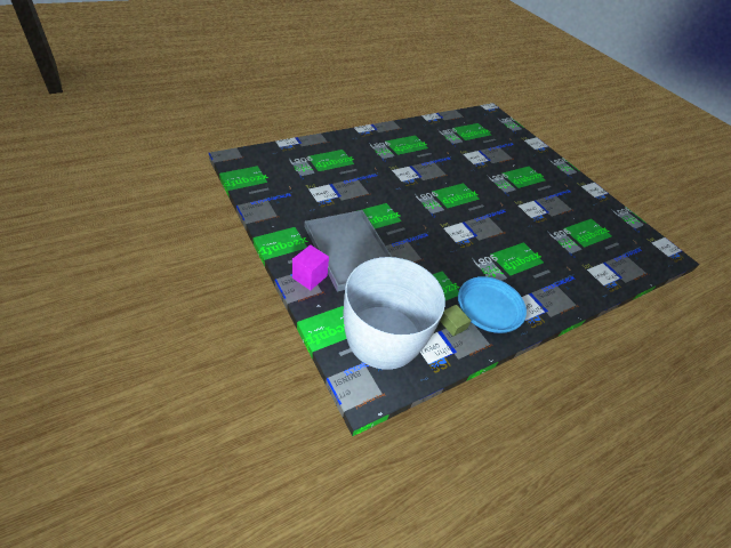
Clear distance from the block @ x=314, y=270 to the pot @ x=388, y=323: 0.107 m
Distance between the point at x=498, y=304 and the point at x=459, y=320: 0.142 m
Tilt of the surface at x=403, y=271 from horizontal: 89 degrees
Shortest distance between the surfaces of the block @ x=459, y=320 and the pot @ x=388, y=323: 0.052 m
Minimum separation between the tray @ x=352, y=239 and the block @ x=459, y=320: 0.151 m
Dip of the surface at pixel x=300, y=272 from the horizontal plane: 89 degrees
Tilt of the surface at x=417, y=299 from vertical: 7 degrees
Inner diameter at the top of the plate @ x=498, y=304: 0.152 m
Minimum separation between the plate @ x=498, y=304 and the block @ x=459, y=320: 0.009 m
